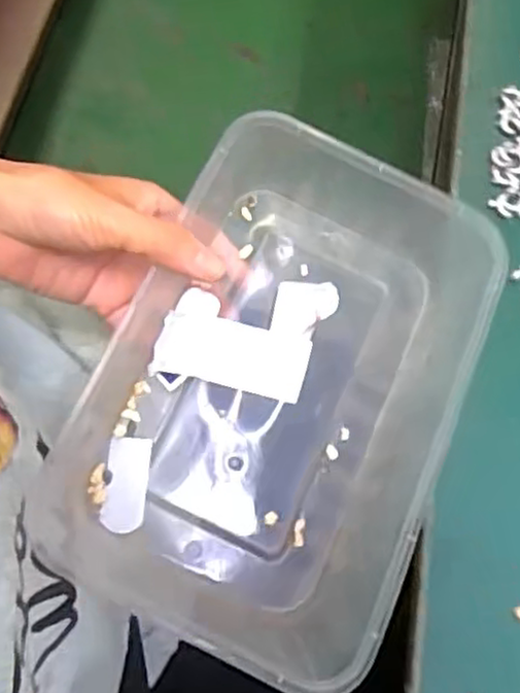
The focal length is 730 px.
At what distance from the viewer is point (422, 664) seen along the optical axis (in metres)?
0.366

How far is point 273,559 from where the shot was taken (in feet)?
1.170

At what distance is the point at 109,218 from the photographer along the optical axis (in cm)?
30.5

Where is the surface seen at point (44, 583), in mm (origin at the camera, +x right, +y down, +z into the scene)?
(-84, 87, 305)

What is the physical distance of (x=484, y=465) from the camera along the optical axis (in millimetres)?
383

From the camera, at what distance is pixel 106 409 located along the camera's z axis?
347 millimetres

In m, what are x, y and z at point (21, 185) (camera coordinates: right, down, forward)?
(-0.103, -0.071, 0.304)

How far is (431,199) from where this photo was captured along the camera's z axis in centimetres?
34.6

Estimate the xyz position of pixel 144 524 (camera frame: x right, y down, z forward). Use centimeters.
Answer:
(-5.2, 7.5, 34.9)

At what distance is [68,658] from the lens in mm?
322

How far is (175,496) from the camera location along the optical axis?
1.162ft

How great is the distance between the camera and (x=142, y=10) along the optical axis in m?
1.310
